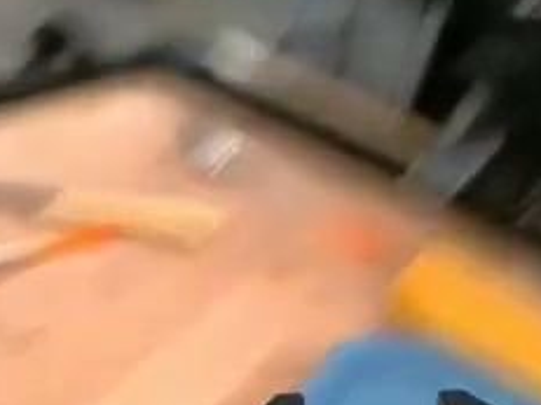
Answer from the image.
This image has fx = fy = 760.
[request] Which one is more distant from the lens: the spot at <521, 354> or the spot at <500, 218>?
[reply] The spot at <500, 218>
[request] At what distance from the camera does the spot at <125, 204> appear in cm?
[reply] 54.3 cm
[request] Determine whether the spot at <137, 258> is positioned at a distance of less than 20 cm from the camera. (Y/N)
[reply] N
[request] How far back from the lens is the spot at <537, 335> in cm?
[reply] 54.6 cm
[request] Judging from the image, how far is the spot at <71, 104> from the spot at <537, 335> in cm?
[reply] 42.9 cm
